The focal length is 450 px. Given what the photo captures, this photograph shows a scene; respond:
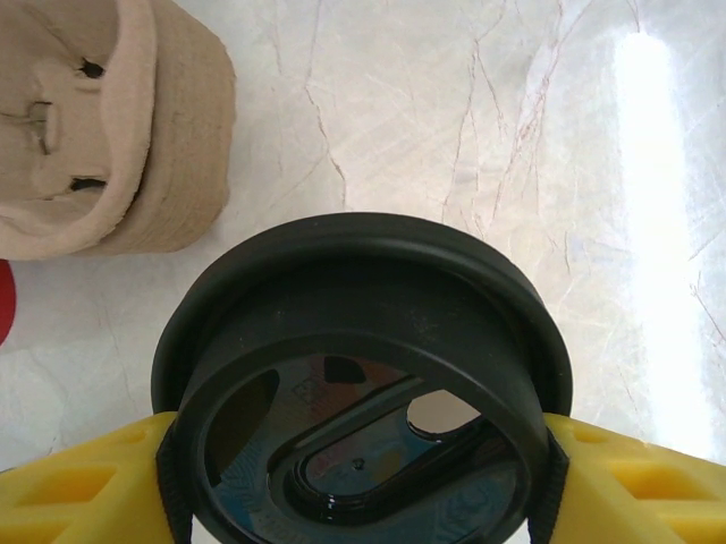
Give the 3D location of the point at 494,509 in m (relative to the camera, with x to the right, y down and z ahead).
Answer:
(0.027, 0.046, 0.086)

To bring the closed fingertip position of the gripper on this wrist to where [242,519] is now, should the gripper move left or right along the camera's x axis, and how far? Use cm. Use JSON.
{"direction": "left", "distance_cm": 2.4}

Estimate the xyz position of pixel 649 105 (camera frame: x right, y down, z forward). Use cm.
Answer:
(13.1, -7.5, 19.7)

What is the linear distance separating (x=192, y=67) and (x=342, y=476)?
0.146 meters

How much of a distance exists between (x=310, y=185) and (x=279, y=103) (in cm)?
4.6

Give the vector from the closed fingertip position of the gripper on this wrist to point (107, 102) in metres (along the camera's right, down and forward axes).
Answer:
(-0.078, -0.088, 0.044)

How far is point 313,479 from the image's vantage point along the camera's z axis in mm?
92

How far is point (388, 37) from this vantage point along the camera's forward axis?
21.8 centimetres

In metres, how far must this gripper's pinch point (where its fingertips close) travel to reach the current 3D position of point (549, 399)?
0.041

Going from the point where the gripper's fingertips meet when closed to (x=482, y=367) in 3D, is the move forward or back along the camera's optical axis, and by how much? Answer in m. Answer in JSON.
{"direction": "back", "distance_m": 0.022}

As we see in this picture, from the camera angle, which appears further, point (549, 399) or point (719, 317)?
point (719, 317)

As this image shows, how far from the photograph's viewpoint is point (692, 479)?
0.065 meters

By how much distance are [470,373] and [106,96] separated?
0.137 meters

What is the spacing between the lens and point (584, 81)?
0.661 feet

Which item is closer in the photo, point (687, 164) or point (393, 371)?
point (393, 371)

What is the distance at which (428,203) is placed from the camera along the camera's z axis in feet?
0.722

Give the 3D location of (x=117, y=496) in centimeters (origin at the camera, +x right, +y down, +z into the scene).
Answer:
(-3.4, 3.1, 6.2)

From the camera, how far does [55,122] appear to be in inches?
7.27

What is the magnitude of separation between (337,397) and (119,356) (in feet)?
0.756

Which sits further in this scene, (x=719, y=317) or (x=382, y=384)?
(x=719, y=317)

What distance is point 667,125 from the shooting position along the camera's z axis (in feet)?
0.644

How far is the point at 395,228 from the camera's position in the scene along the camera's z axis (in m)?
0.079

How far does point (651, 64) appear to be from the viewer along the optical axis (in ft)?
0.642

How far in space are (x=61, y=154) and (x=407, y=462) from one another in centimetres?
18.8

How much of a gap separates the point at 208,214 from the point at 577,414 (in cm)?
19.4
